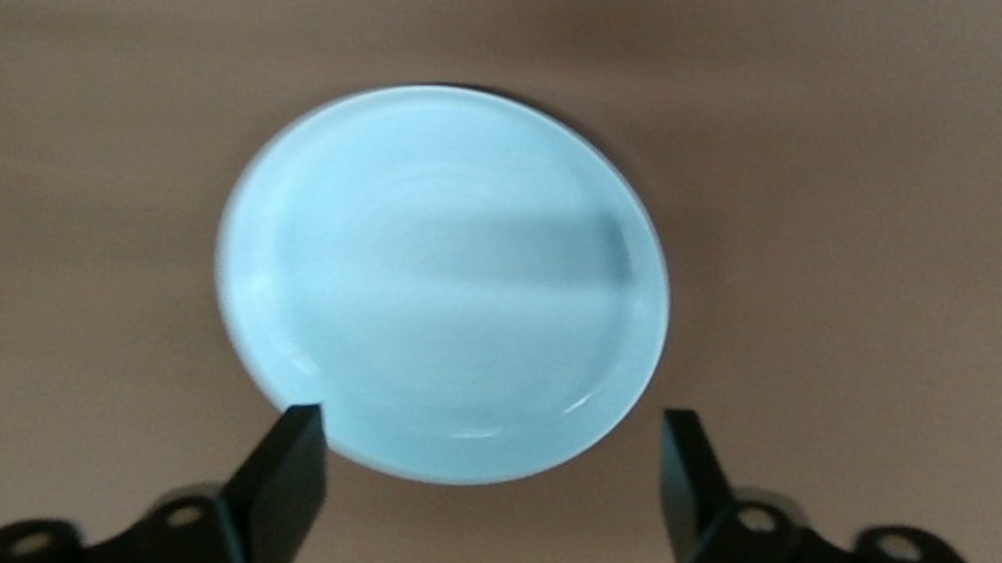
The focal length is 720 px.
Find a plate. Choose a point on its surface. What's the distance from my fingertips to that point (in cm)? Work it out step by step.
Where the fingertips would meet: at (498, 439), depth ≈ 16.4 cm
Plate: at (439, 268), depth ≈ 31.2 cm
Ahead = object depth - fingertip depth = 31.2 - 16.4 = 14.8 cm
Right of the fingertips ≈ -3.5 cm
Down from the fingertips ≈ -2.0 cm
Total distance = sqrt(ahead^2 + right^2 + down^2) = sqrt(14.8^2 + (-3.5)^2 + (-2.0)^2) = 15.3 cm
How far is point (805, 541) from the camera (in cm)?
11.1
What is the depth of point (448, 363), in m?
0.328
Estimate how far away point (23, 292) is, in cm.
33.6
